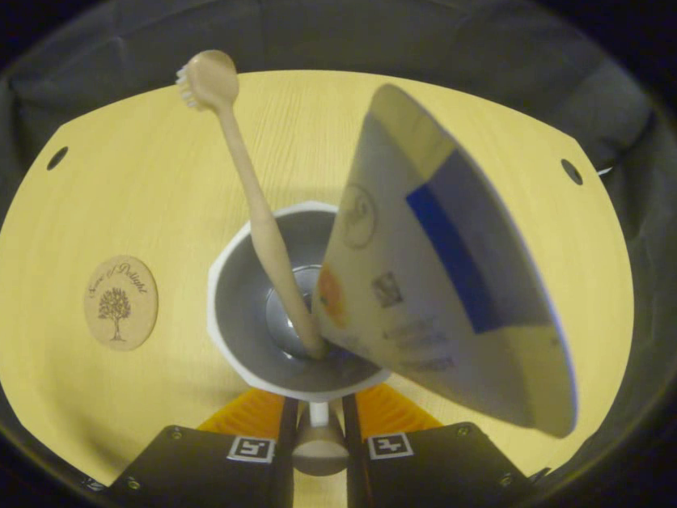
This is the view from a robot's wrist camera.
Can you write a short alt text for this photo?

A robot gripper faces a pot with a long-handled brush and a printed cone-shaped item in it, next to a round coaster.

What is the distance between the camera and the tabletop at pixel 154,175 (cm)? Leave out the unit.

20.8

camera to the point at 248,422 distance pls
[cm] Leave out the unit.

7.7

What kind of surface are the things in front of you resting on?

They're on a light yellowish wood-grain tabletop, with dark fabric around it.

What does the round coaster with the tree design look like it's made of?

Cork

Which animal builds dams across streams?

The beaver

